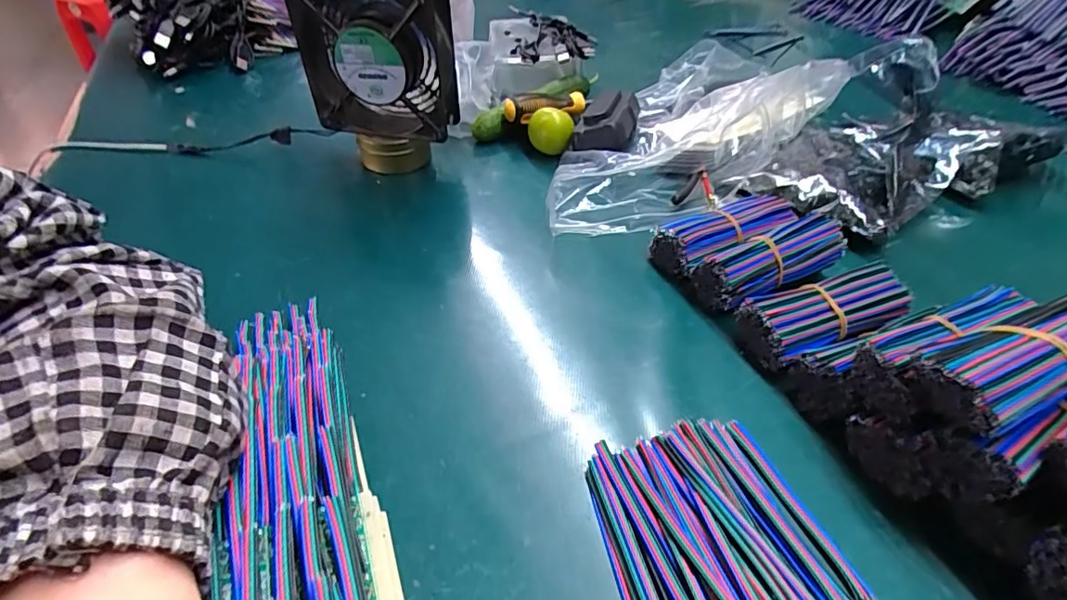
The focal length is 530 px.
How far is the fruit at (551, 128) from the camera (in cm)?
49.9
